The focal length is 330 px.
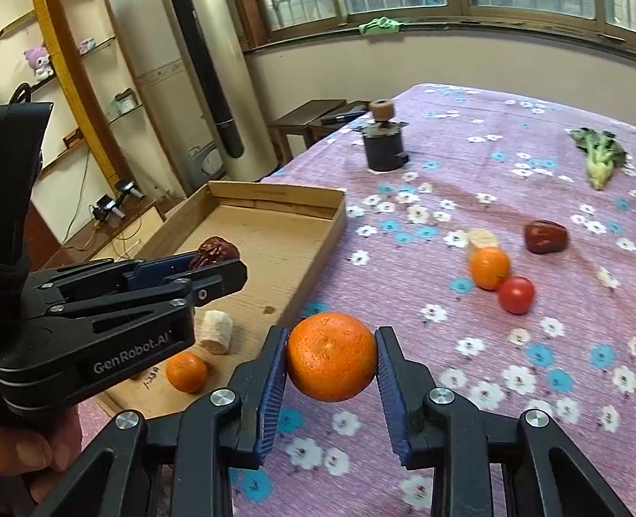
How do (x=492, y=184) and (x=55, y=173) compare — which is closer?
(x=492, y=184)

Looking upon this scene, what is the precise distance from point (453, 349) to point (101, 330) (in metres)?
0.226

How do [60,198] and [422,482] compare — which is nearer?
[422,482]

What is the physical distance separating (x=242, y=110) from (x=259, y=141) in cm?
25.1

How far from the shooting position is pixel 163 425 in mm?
72

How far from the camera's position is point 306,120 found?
149.6cm

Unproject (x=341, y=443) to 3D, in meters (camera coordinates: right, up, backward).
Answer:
(0.015, -0.126, -0.196)

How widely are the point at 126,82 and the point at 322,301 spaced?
201.8cm

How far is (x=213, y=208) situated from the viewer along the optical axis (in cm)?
43.7

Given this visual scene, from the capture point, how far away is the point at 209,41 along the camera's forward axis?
148.2 centimetres

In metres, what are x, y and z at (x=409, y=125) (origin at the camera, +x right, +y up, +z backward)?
(0.161, 0.235, -0.528)

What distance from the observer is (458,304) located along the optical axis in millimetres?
254

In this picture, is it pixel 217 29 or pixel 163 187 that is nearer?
pixel 217 29

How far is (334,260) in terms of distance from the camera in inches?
12.99

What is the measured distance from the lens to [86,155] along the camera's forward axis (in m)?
1.570

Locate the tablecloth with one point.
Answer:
[585, 353]

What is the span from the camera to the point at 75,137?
145.4 centimetres

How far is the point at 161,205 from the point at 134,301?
85.88 inches
